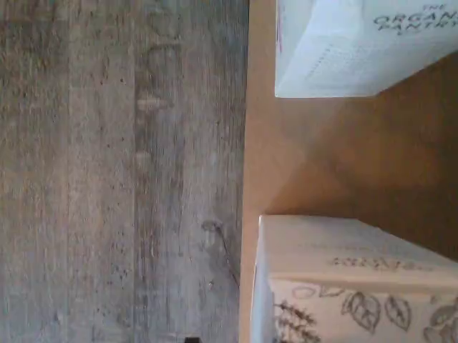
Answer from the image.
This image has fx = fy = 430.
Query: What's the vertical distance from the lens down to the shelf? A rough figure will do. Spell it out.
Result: Two hundred ninety-two millimetres.
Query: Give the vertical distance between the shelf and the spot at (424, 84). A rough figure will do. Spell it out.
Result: Zero millimetres.
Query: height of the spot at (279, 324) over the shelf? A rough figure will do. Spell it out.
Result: One hundred eighty-four millimetres.
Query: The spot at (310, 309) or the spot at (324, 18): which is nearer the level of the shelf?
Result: The spot at (324, 18).
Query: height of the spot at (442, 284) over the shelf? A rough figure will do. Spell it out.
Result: One hundred eighty-one millimetres.
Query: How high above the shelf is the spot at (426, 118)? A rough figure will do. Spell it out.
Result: Zero millimetres.
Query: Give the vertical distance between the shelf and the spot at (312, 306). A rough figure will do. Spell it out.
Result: One hundred eighty-five millimetres.
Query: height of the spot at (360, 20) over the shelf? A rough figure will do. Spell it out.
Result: One hundred sixty millimetres.
